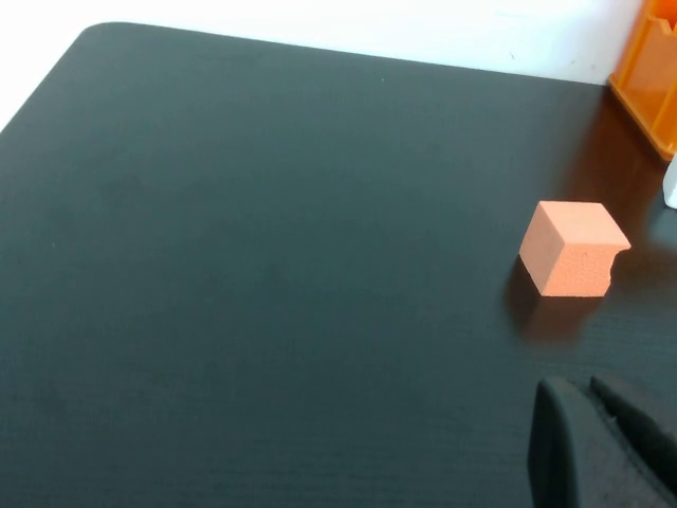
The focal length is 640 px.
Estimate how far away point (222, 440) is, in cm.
24.8
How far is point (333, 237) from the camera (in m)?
0.36
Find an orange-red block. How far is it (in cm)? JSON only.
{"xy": [572, 243], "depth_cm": 31.9}
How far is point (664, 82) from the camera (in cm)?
49.2
